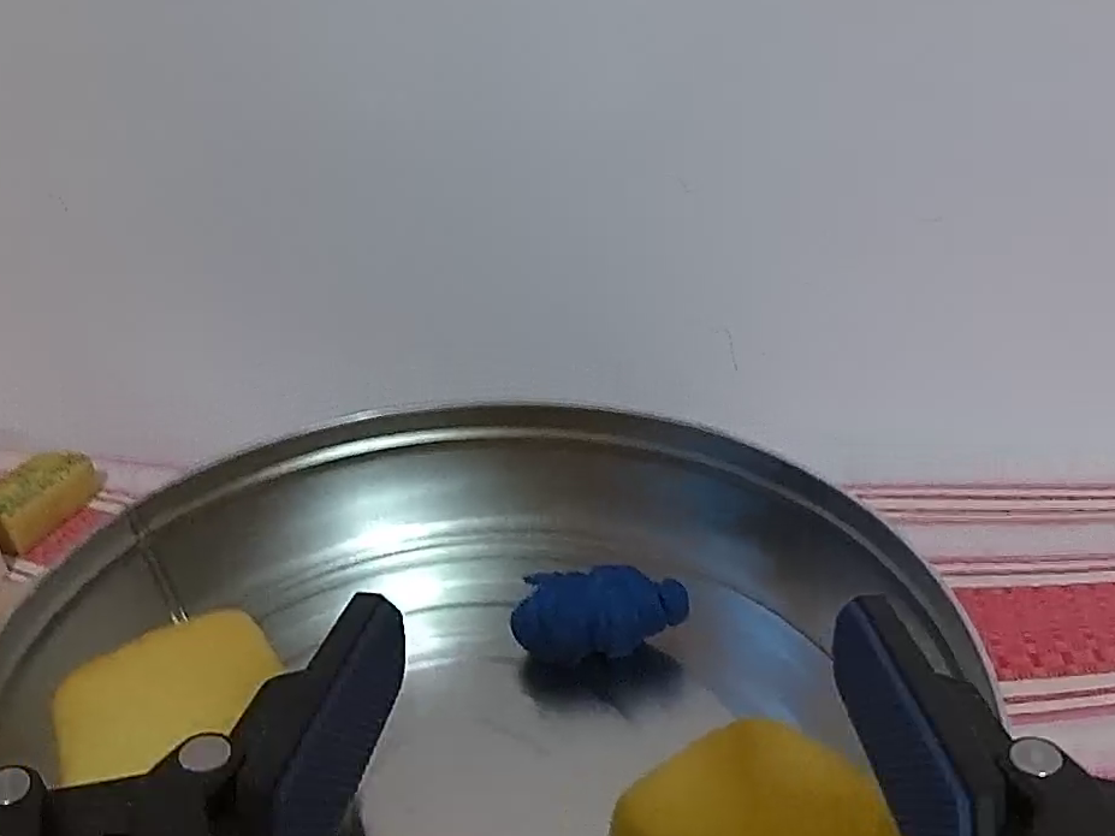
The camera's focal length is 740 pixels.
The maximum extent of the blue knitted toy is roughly 5.8 centimetres.
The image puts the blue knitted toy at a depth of 22.4 centimetres.
